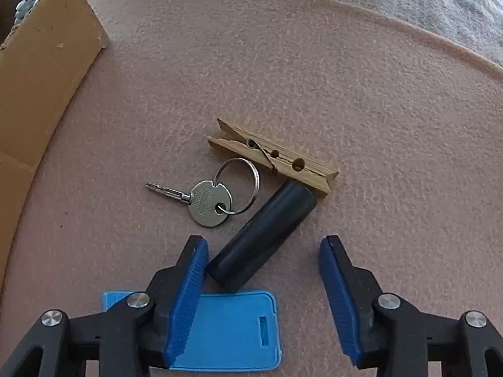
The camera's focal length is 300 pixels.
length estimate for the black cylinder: 5.3 centimetres
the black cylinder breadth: 1.6 centimetres
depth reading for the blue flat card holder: 11.1 centimetres
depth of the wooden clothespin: 12.7 centimetres
